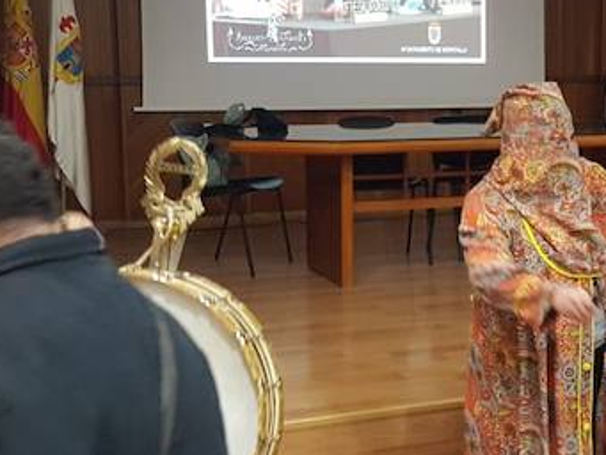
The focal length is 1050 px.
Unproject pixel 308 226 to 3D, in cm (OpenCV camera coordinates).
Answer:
(3, -1, 544)

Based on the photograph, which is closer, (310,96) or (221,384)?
(221,384)

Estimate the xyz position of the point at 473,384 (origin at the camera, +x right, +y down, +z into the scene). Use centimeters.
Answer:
(39, 36, 241)

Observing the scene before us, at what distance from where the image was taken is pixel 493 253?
2181 mm

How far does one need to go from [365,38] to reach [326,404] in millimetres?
4353

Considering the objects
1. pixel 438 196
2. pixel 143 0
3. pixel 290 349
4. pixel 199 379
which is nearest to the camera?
pixel 199 379

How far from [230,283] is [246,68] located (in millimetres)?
2188

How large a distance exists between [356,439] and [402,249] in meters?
2.98

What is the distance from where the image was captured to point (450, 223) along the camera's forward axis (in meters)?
6.89

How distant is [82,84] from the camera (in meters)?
6.42

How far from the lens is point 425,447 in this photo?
10.0ft

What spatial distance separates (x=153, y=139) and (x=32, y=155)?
5.94 m

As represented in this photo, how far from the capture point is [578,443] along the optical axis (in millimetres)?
2296

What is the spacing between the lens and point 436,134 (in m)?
5.18

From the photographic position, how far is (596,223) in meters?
2.28

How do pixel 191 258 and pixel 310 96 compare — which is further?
pixel 310 96

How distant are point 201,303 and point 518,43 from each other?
5.80m

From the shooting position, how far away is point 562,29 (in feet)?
24.7

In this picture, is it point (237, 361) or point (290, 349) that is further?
point (290, 349)

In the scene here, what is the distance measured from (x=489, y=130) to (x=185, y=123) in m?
3.25

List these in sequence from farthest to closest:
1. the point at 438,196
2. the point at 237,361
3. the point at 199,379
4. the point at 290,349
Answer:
the point at 438,196 > the point at 290,349 > the point at 237,361 > the point at 199,379

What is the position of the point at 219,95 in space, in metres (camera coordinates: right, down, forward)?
(-0.53, -0.86, 6.95)

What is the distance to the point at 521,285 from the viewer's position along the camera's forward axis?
6.91 ft
